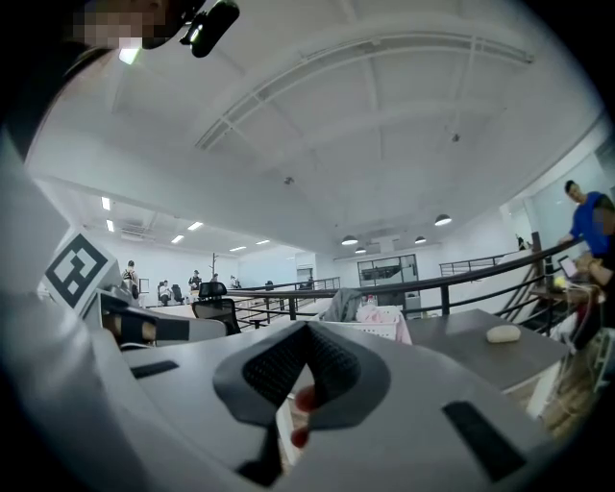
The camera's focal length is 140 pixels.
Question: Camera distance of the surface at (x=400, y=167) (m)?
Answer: 3.06 m

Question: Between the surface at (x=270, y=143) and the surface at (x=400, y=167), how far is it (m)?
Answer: 3.13 m

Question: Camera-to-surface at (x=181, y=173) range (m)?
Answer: 1.68 m

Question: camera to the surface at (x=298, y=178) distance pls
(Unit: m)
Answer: 3.45 m

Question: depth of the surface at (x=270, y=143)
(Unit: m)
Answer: 2.34 m

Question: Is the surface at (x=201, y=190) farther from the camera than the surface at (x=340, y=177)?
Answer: no

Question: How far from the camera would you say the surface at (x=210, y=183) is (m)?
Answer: 2.14 m

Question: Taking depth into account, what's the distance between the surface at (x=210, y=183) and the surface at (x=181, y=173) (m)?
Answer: 0.54 m

